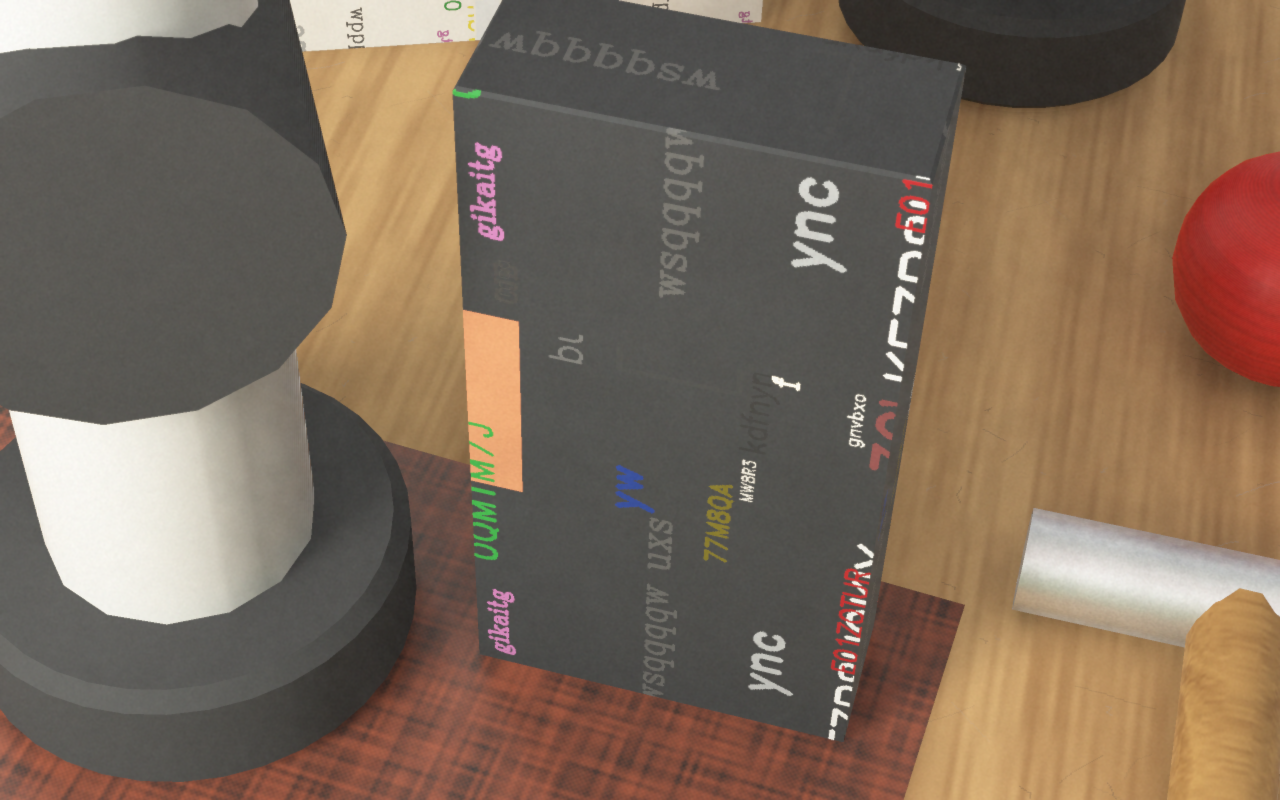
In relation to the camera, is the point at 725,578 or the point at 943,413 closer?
the point at 725,578

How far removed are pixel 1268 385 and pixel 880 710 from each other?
0.165 m

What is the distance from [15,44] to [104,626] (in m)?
0.166

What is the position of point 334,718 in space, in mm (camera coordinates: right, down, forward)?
(-73, 76, 520)

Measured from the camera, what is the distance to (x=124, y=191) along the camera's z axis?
0.395 m

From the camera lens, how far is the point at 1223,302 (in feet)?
1.922

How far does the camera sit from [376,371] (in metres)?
0.612

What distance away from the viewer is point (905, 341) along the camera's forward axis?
0.429m

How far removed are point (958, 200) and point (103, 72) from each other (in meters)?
0.346

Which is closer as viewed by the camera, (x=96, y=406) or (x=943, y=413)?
(x=96, y=406)

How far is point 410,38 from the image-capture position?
28.09 inches

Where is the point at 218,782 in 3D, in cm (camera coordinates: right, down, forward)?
(-10.0, 9.1, 51.7)

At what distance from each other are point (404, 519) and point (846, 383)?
0.138 metres

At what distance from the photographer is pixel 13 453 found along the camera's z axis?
0.540m

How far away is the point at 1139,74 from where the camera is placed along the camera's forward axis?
0.704 meters

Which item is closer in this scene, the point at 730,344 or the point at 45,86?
the point at 45,86

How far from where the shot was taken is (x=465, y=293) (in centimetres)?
45.3
